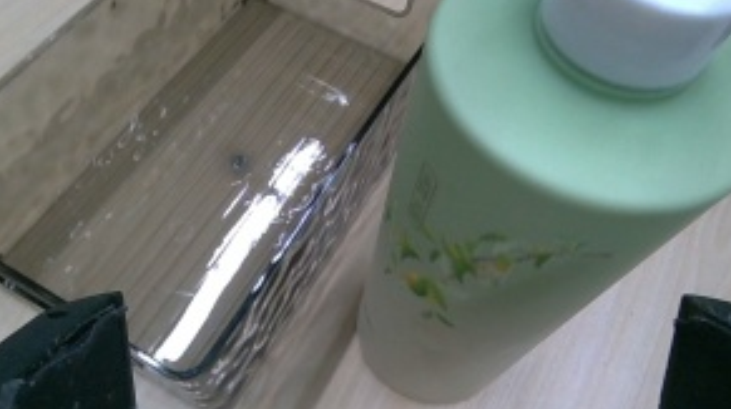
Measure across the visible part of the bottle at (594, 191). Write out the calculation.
True span ≈ 8.2 cm
Endpoints: (390, 191), (729, 191)
Apparent span = 729 - 390 = 339 px
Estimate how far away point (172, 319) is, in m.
0.280
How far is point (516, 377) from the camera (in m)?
0.279
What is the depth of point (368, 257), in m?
0.303
